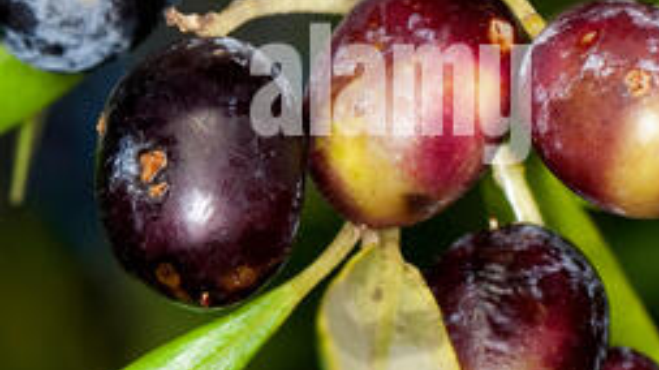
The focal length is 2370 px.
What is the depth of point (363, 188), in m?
0.14
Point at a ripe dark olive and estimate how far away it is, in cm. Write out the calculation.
Location: (199, 173)
Endpoints: (188, 40), (209, 306)
Apparent size = √((209 - 188)² + (306 - 40)²) = 267 px
Real size ≈ 1.7 cm
Depth = focal length · real size / apparent size = 2370 · 1.7 / 267 = 15.1 cm
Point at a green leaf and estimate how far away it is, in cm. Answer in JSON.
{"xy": [621, 306], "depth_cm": 17.5}
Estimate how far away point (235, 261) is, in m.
0.15
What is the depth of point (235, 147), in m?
0.15
